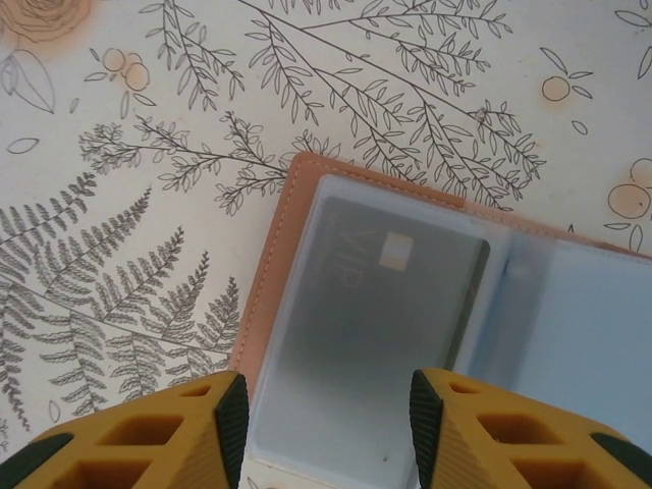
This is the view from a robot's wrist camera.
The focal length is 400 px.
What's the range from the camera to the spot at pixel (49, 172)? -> About 0.146 m
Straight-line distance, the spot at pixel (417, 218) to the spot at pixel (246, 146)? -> About 0.063 m
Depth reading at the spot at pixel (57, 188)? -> About 0.146 m
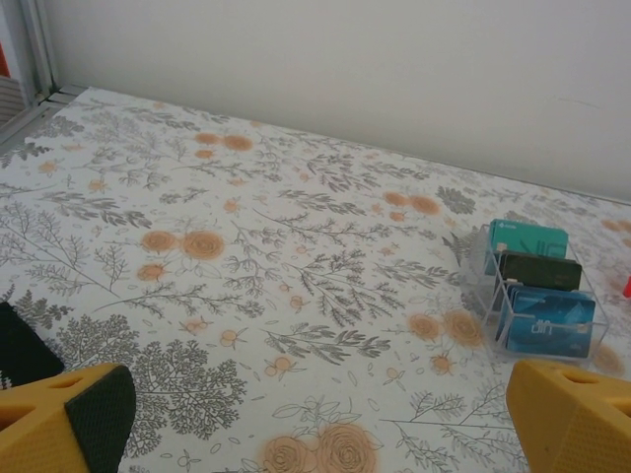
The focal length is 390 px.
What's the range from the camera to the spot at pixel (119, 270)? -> About 0.332 m
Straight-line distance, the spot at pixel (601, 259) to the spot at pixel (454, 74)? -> About 0.333 m
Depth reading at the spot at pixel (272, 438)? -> About 0.259 m
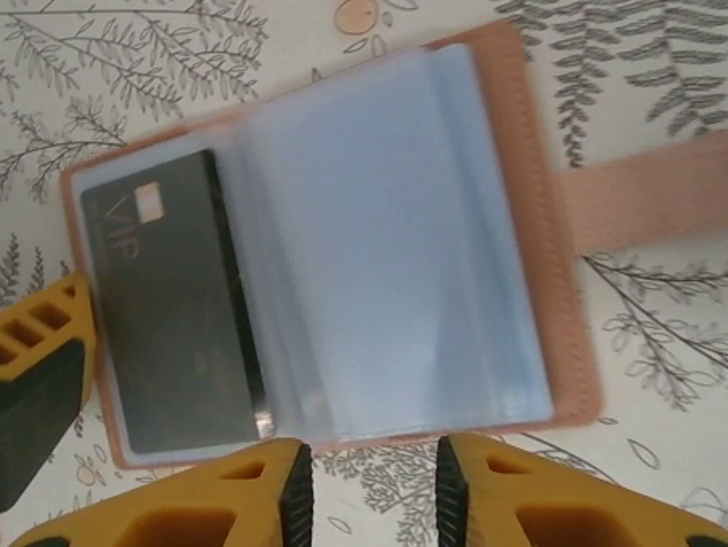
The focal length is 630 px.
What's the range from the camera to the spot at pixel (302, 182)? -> About 0.173 m
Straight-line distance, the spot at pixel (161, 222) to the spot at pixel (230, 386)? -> About 0.054 m
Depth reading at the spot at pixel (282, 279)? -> About 0.179 m
